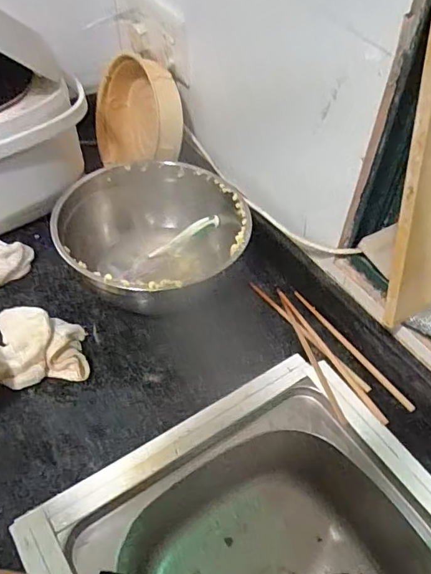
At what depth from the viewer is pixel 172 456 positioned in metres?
0.529

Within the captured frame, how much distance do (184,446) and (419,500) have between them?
279 mm

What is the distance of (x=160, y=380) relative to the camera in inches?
23.73

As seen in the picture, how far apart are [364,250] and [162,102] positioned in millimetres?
427

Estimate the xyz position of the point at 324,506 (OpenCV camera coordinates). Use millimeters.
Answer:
(159, 319, 631)

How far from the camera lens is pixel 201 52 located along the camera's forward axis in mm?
795

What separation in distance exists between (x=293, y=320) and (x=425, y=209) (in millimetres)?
246

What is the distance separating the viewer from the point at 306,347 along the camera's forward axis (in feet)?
2.082

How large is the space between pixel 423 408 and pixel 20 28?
0.685 metres

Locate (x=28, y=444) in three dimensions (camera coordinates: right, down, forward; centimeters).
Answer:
(-21.7, 18.8, 54.5)

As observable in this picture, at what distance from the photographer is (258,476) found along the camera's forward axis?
25.45 inches

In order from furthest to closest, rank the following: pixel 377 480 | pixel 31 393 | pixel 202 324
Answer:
pixel 202 324 > pixel 31 393 > pixel 377 480

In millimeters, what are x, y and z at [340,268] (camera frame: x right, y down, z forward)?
(171, -21, 629)

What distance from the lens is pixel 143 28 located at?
2.692 feet

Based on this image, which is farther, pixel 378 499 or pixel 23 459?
pixel 378 499

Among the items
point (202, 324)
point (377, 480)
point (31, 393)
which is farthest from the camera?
point (202, 324)

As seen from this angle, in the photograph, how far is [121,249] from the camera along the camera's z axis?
0.743 m

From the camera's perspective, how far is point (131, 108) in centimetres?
86.8

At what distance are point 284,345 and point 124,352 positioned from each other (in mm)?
217

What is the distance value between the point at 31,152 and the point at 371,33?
60.1 centimetres

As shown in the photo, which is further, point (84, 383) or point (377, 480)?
point (84, 383)

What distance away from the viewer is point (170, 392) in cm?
58.9
